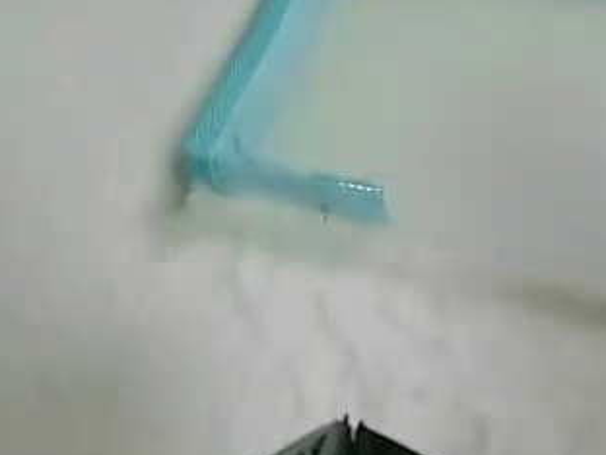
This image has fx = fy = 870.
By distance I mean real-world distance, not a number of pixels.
Prompt: What's the length of the vector from the point at (472, 434) to the point at (30, 306)? No need to be exact.
Response: About 6 in.

Prompt: Determine whether the point at (30, 306) or the point at (96, 35) is closer to the camera.
Response: The point at (30, 306).

Prompt: i need the depth for the point at (26, 214)
No need to be exact.
Response: About 13 in.

Prompt: The point at (397, 284) — depth? No need to be exact.
Response: About 11 in.

